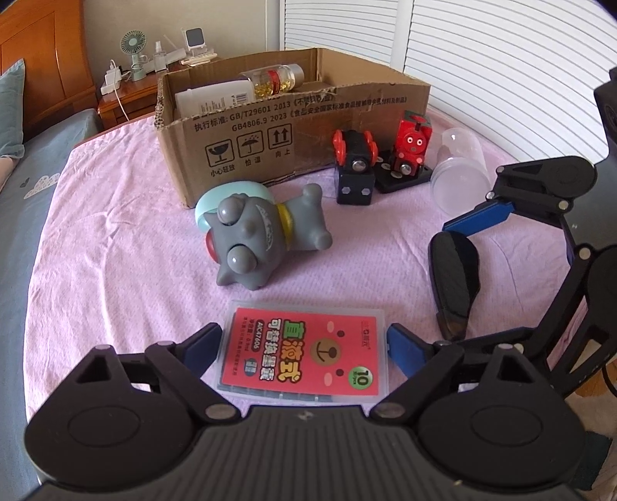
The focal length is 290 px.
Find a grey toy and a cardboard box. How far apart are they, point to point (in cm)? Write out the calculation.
Grey toy: pixel (251, 232), depth ≈ 15.0 cm
Cardboard box: pixel (279, 138), depth ≈ 20.8 cm
Difference across the image ≈ 8.0 cm
Depth difference = 20.8 - 15.0 = 5.8 cm
Straight-line distance = sqrt(difference across the image^2 + depth difference^2) = sqrt(8.0^2 + 5.8^2) = 9.9 cm
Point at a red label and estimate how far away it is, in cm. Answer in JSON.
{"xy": [313, 353], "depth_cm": 13.6}
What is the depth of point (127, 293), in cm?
17.0
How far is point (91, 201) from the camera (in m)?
0.234
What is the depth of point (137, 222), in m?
0.213
